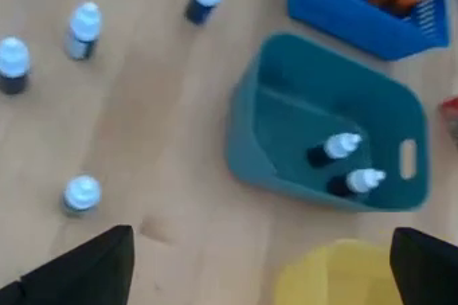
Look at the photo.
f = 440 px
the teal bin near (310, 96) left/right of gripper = Right.
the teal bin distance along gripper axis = 26.5 centimeters.
